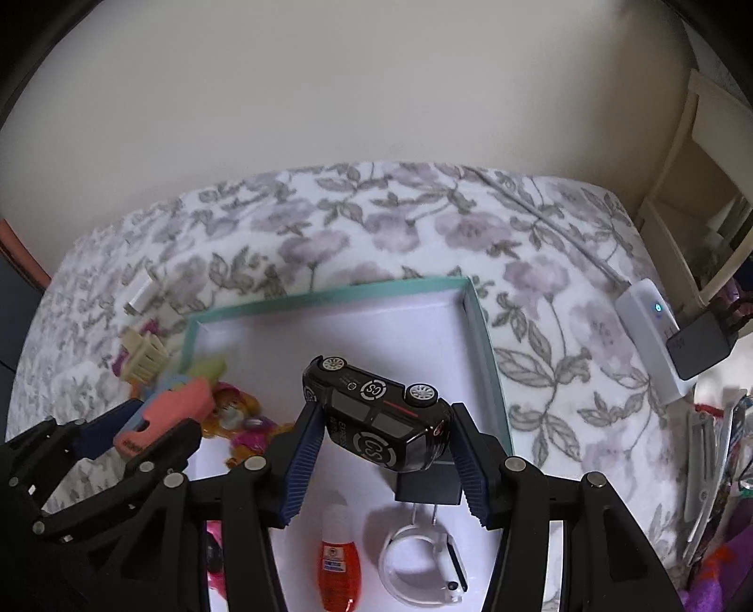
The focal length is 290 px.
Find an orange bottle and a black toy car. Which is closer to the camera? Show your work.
Orange bottle: at (338, 561), depth: about 12.7 cm
Black toy car: at (398, 428), depth: about 9.8 cm
Compare the depths: 9.8 < 12.7
Closer to the camera: black toy car
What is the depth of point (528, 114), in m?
0.255
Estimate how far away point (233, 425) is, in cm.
16.3
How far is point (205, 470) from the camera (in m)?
0.175
